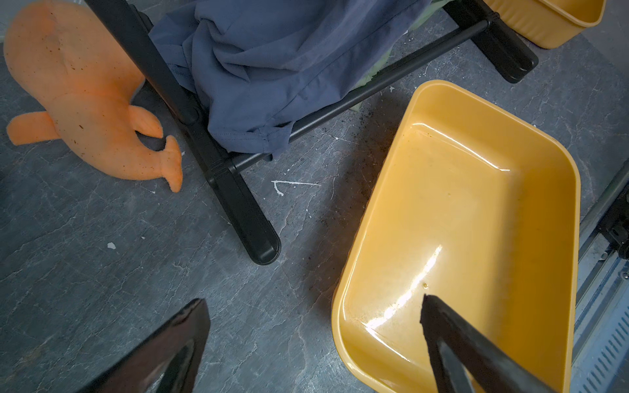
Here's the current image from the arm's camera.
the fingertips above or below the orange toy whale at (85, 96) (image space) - below
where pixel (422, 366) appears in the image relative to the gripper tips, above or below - below
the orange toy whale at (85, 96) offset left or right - 10 in to the left
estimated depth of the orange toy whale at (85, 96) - 9 in
